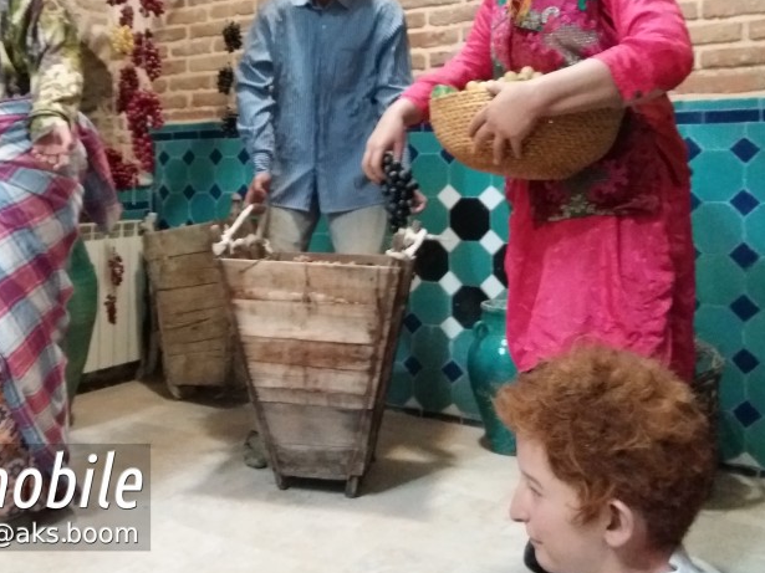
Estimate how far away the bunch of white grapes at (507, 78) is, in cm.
142.6
